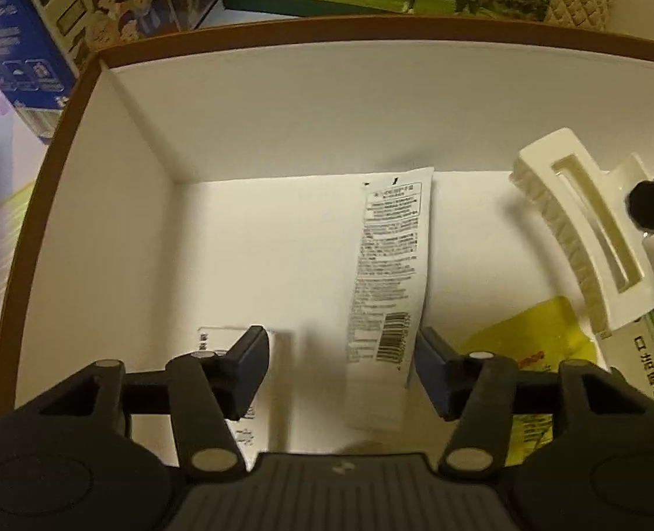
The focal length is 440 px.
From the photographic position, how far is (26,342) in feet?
0.406

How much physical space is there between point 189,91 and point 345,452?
0.191 meters

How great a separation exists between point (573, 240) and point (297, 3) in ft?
0.934

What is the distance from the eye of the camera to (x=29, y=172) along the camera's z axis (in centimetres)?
28.2

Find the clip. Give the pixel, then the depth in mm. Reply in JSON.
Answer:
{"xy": [583, 234], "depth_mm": 150}

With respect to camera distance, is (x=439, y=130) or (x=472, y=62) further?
(x=439, y=130)

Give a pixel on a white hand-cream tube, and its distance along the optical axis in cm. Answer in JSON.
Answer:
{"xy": [390, 292], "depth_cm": 23.0}

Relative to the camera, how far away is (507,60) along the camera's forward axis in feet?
0.548

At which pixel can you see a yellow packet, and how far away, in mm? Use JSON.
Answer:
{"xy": [530, 345], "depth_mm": 199}

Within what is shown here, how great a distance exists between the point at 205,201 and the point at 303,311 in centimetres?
9.3

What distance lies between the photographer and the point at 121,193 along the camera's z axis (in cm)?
19.5

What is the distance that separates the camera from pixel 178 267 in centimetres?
24.4

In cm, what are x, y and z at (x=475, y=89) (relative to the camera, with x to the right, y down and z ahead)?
(7.1, -8.3, 18.7)

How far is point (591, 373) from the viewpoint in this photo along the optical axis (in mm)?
84

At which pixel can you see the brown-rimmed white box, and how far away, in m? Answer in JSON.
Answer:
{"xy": [296, 140], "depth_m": 0.227}

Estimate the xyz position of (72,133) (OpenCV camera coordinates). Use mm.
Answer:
(-106, -52, 153)

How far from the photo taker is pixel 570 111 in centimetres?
19.5

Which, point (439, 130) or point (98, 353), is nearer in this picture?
point (98, 353)

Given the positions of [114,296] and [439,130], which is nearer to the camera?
[114,296]

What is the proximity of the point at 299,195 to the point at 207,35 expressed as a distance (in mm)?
115

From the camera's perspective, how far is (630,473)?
0.163 feet
